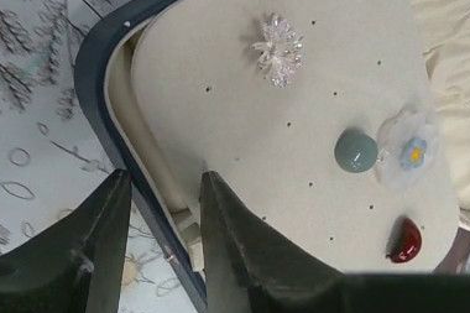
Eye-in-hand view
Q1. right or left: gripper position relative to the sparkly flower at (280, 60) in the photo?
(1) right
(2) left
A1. 2

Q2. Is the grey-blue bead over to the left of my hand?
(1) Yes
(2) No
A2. 2

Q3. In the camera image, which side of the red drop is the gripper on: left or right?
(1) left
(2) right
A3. 1

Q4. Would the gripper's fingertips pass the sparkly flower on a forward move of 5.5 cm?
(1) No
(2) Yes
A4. 2

